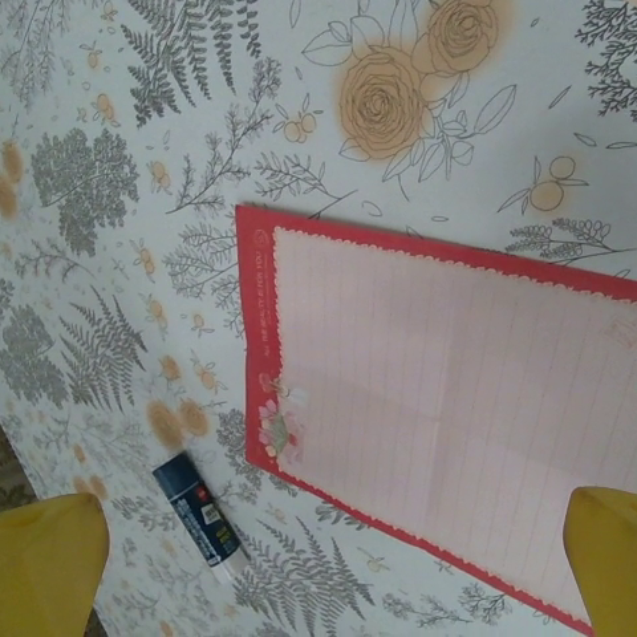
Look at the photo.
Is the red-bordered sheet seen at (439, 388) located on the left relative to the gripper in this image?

no

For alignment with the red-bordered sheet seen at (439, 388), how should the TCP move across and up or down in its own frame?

right by 5 cm, down by 6 cm

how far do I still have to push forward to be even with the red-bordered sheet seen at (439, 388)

13 cm

